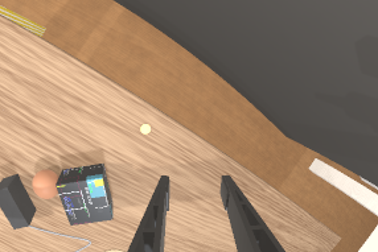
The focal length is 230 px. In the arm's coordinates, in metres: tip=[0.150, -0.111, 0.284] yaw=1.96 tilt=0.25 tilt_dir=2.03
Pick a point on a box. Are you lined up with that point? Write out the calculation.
Box: at (85, 194)
Spot straight below the gripper: (141, 103)
Offset right in the image ≈ -0.117 m
Offset up in the image ≈ -0.139 m
Image right, in the arm's axes = (cos(yaw), sin(yaw)) = (cos(1.96), sin(1.96)) = (-0.379, 0.925)
Image up, in the arm's axes = (-sin(yaw), cos(yaw)) = (-0.925, -0.379)
Move = offset right × image right + offset up × image up = -0.117 × (-0.379, 0.925) + (-0.139) × (-0.925, -0.379) = (0.173, -0.056) m
Target = tip + move = (0.150, -0.111) + (0.173, -0.056) = (0.323, -0.167) m
Length of the move = √(0.173² + (-0.056)²) = 0.182 m
Lined up (within 0.02 m)? 0.182 ≥ 0.02, so no
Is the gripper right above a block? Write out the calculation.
Block: at (15, 202)
Spot straight below the gripper: (141, 103)
Offset right in the image ≈ -0.263 m
Offset up in the image ≈ -0.147 m
Image right, in the arm's axes = (cos(yaw), sin(yaw)) = (cos(1.96), sin(1.96)) = (-0.379, 0.925)
Image up, in the arm's axes = (-sin(yaw), cos(yaw)) = (-0.925, -0.379)
Move = offset right × image right + offset up × image up = -0.263 × (-0.379, 0.925) + (-0.147) × (-0.925, -0.379) = (0.236, -0.188) m
Target = tip + move = (0.150, -0.111) + (0.236, -0.188) = (0.386, -0.299) m
Length of the move = √(0.236² + (-0.188)²) = 0.302 m
Lined up (within 0.02 m)? 0.302 ≥ 0.02, so no
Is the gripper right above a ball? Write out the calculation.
Ball: at (45, 183)
Spot straight below the gripper: (141, 103)
Offset right in the image ≈ -0.189 m
Offset up in the image ≈ -0.116 m
Image right, in the arm's axes = (cos(yaw), sin(yaw)) = (cos(1.96), sin(1.96)) = (-0.379, 0.925)
Image up, in the arm's axes = (-sin(yaw), cos(yaw)) = (-0.925, -0.379)
Move = offset right × image right + offset up × image up = -0.189 × (-0.379, 0.925) + (-0.116) × (-0.925, -0.379) = (0.179, -0.131) m
Target = tip + move = (0.150, -0.111) + (0.179, -0.131) = (0.329, -0.242) m
Length of the move = √(0.179² + (-0.131)²) = 0.222 m
Lined up (within 0.02 m)? 0.222 ≥ 0.02, so no
